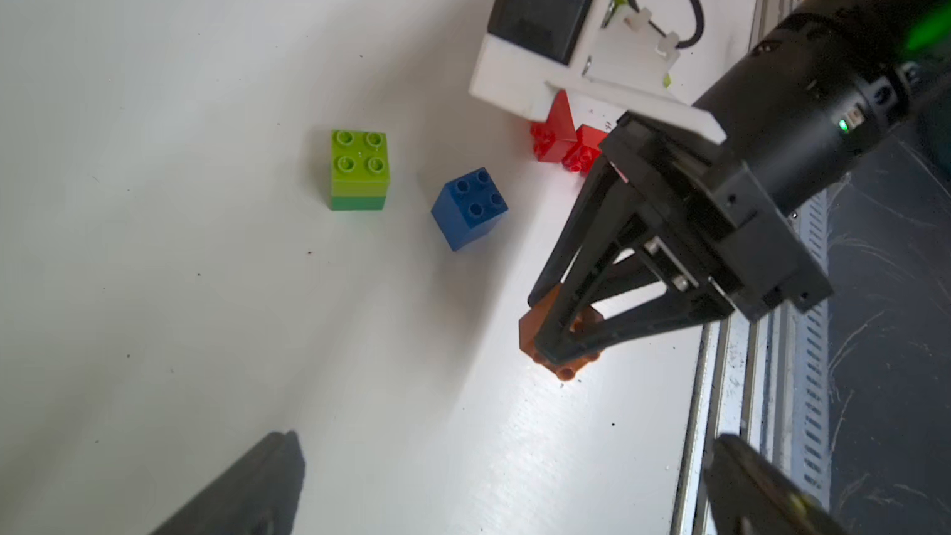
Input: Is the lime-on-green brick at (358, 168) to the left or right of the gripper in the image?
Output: left
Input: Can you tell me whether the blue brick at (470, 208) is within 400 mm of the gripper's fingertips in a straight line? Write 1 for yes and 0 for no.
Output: 1
